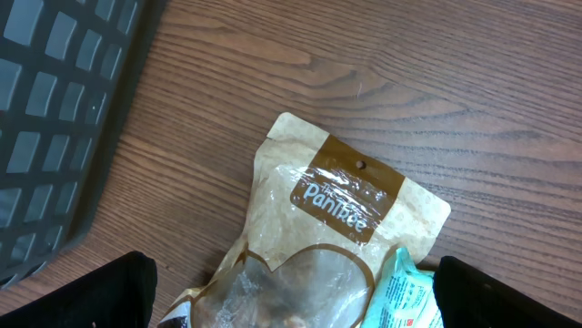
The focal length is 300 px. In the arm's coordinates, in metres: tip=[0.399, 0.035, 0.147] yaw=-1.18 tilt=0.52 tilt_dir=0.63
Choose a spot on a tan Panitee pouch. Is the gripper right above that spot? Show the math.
Tan Panitee pouch: pixel (338, 210)
Where the gripper would land: (313, 217)
Offset right in the picture ≈ 0.019 m
Offset up in the picture ≈ 0.005 m
Picture right, in the arm's axes = (cos(yaw), sin(yaw)) = (cos(-1.18), sin(-1.18)) = (0.381, -0.925)
Picture up, in the arm's axes = (-sin(yaw), cos(yaw)) = (0.925, 0.381)
Move = offset right · picture right + offset up · picture up = 0.019 · (0.381, -0.925) + 0.005 · (0.925, 0.381) = (0.012, -0.016) m
Target = tip + move = (0.399, 0.035) + (0.012, -0.016) = (0.411, 0.019) m
Distance to move = √(0.012² + (-0.016)²) = 0.02000 m
Lined up (within 0.02 m)? 0.02000 ≥ 0.02, so no
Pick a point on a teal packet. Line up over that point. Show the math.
Teal packet: pixel (403, 306)
Where the gripper would land: (313, 217)
Offset right in the picture ≈ 0.064 m
Offset up in the picture ≈ -0.060 m
Picture right, in the arm's axes = (cos(yaw), sin(yaw)) = (cos(-1.18), sin(-1.18)) = (0.381, -0.925)
Picture up, in the arm's axes = (-sin(yaw), cos(yaw)) = (0.925, 0.381)
Move = offset right · picture right + offset up · picture up = 0.064 · (0.381, -0.925) + (-0.060) · (0.925, 0.381) = (-0.031, -0.082) m
Target = tip + move = (0.399, 0.035) + (-0.031, -0.082) = (0.368, -0.047) m
Distance to move = √((-0.031)² + (-0.082)²) = 0.088 m
Lined up to begin with (within 0.02 m)? 0.088 ≥ 0.02, so no
